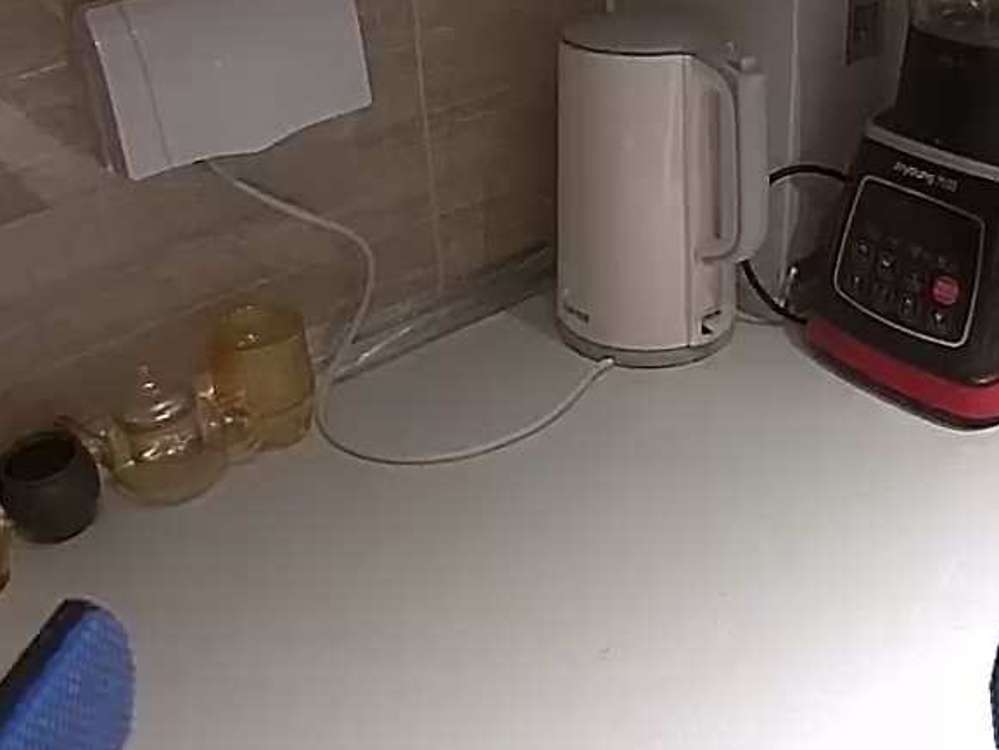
1. If the red blender and the white kettle were packed into a tray keeping their left-to-right order from the photo, which end would the red blender go in, left or right?
Right
2. Turn the picture a quarter turn counterclockwise: would the white kettle be above or below the red blender?
Below
